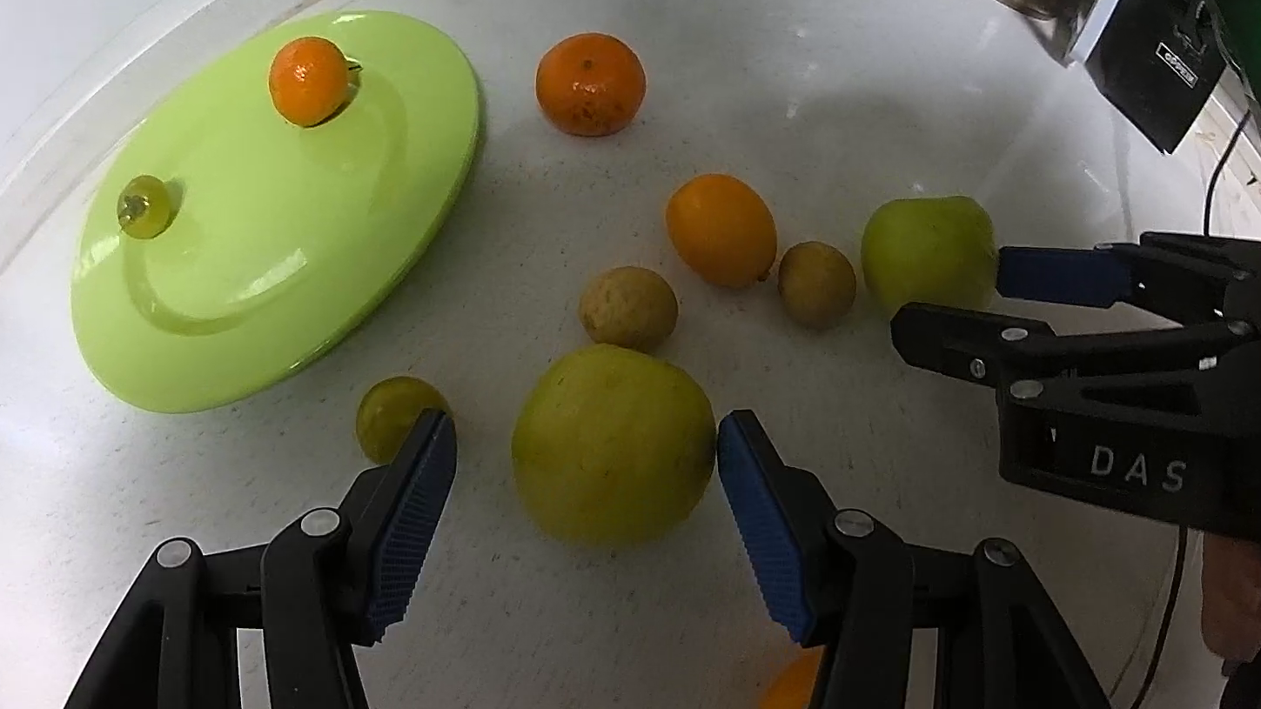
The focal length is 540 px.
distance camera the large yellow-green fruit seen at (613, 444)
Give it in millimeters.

Depth: 110 millimeters.

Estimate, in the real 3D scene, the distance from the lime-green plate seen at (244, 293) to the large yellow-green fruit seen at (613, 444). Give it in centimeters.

I'd say 15.7 centimeters.

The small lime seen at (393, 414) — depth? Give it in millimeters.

It's 136 millimeters away.

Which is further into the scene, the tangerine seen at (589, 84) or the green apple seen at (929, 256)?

Farther: the tangerine

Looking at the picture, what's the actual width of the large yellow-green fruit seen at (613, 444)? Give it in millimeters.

Around 47 millimeters across.

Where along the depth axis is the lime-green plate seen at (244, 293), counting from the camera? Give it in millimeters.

It's roughly 177 millimeters from the lens.

